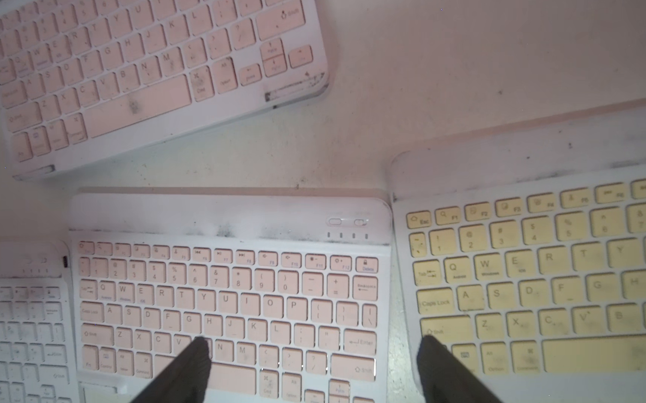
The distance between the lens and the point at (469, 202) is 160mm.
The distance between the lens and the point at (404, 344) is 168mm.
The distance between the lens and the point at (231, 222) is 182mm.
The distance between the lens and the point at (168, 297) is 189mm.
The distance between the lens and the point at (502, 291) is 158mm.
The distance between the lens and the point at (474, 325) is 162mm.
